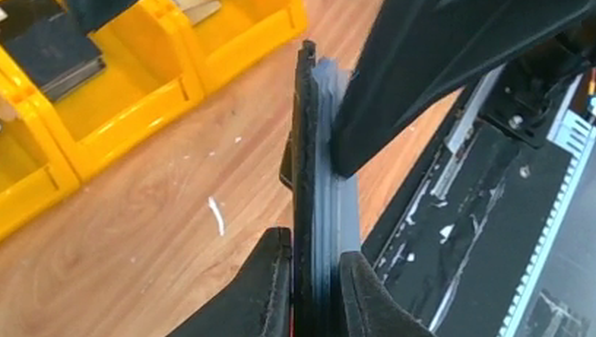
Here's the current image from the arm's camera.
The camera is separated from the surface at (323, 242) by 11.8 cm.
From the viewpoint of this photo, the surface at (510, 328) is 52.5 cm away.
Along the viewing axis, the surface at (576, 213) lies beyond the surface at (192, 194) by 7.7 cm.
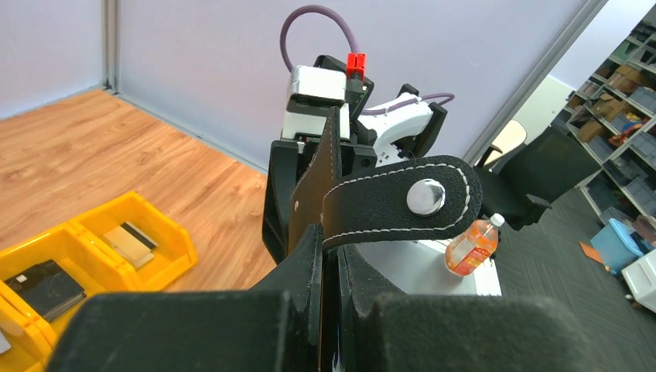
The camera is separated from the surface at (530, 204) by 225.7 cm.
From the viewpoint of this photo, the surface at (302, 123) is 27.9 cm away.
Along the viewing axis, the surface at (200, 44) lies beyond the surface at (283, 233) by 60.6 cm.
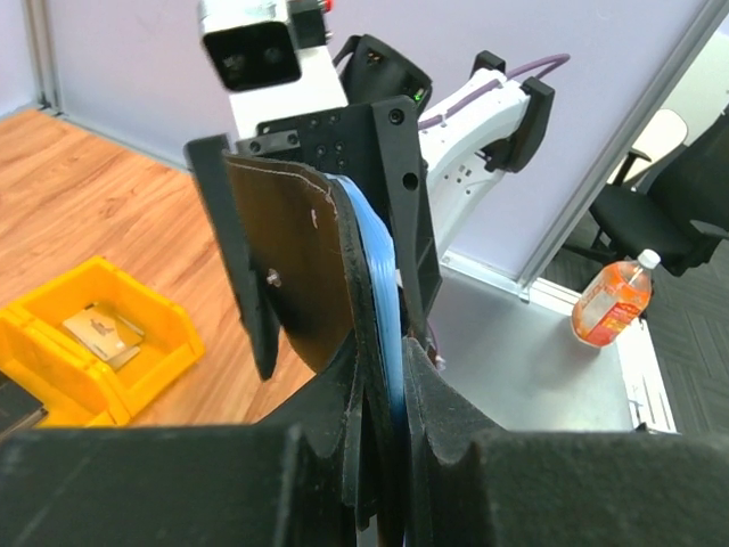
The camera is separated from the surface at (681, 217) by 232.1 cm.
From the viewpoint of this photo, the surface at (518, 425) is 74.0 cm away.
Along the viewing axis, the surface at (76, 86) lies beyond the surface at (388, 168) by 74.6 cm.
